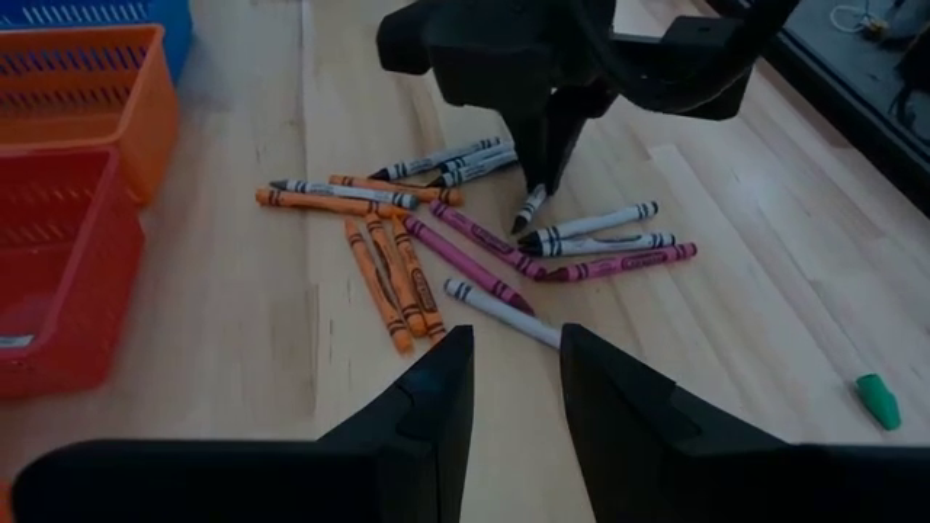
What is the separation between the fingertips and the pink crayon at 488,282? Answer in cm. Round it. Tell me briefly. 14cm from the fingertips.
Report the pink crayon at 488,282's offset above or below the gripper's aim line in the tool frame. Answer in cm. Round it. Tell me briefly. It's 4cm down in the gripper's frame.
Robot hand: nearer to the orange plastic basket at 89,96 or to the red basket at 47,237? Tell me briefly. The nearer one: the red basket.
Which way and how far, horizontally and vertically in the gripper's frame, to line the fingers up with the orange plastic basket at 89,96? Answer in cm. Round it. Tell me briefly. It's 27cm left and 5cm up in the gripper's frame.
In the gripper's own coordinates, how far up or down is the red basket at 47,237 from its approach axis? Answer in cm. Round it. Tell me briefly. Shift 2cm down.
